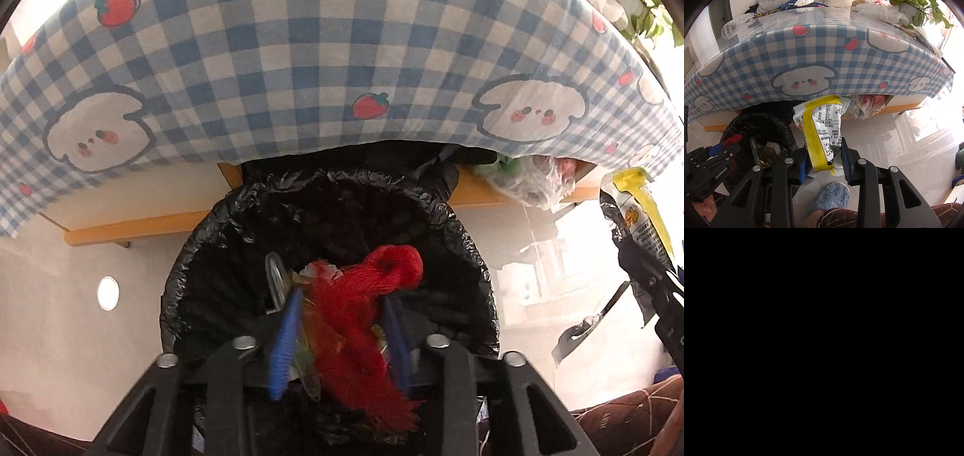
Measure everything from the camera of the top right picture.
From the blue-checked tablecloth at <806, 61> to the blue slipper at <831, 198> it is forty-six centimetres.
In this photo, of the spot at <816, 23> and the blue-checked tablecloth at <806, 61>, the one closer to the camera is the spot at <816, 23>.
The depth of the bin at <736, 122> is twenty-five centimetres.
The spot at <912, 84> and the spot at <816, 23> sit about thirty-one centimetres from each other.
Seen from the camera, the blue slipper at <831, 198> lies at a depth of thirty-three centimetres.
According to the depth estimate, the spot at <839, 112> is eleven centimetres from the camera.
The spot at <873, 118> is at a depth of fifty-eight centimetres.
